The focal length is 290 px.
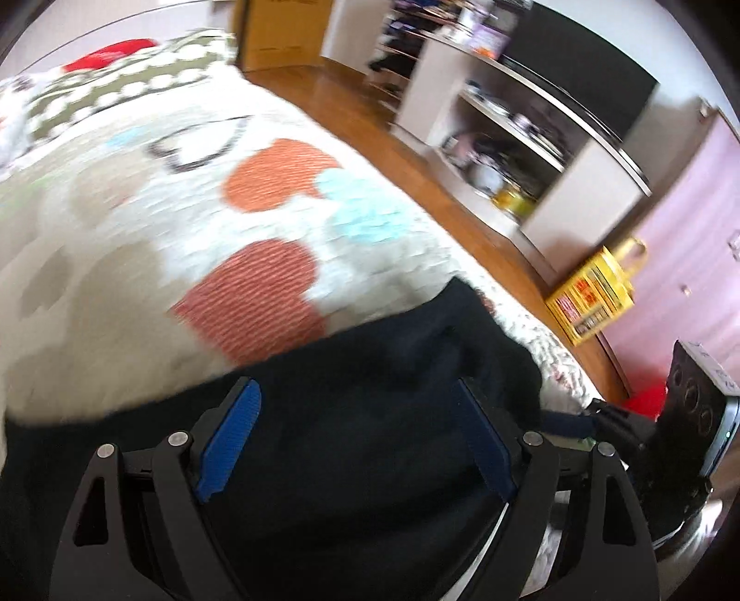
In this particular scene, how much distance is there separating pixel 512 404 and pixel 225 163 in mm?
292

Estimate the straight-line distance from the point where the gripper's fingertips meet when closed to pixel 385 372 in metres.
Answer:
0.021

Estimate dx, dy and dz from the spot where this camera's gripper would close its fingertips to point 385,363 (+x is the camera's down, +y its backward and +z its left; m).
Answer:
(-0.003, -0.015, -0.016)

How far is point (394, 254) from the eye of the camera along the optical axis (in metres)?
0.213

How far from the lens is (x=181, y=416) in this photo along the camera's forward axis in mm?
114

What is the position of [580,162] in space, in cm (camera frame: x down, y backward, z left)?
(-51.8, -70.5, -82.3)

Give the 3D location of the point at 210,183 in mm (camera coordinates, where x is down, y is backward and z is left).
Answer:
(-98, -197, 119)

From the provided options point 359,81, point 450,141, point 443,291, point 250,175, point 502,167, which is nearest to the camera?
point 443,291

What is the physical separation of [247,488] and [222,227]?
163 millimetres

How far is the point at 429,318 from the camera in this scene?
0.152m

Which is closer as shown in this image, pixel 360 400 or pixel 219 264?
pixel 360 400

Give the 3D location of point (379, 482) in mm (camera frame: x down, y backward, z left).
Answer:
(91, -125, -12)

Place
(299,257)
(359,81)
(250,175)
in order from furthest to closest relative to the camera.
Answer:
(359,81), (250,175), (299,257)

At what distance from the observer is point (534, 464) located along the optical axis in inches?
2.23

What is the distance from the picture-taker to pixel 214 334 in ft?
0.480

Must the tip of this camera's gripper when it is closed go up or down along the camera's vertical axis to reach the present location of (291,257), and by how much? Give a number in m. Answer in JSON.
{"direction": "up", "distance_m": 0.065}

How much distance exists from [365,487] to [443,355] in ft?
0.274

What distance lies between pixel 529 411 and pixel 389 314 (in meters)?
0.119

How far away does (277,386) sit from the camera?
13.4 centimetres

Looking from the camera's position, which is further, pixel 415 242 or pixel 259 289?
pixel 415 242

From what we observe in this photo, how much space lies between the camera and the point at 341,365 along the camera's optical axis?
0.142 metres

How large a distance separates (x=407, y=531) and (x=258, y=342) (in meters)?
0.131

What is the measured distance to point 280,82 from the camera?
162.3 cm

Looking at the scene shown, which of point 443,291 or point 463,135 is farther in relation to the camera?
point 463,135

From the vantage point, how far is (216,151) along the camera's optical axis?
0.722 ft

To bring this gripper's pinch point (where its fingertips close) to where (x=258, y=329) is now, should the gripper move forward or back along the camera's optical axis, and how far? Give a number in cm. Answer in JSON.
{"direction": "forward", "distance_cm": 2.4}

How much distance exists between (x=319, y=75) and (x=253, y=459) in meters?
2.688
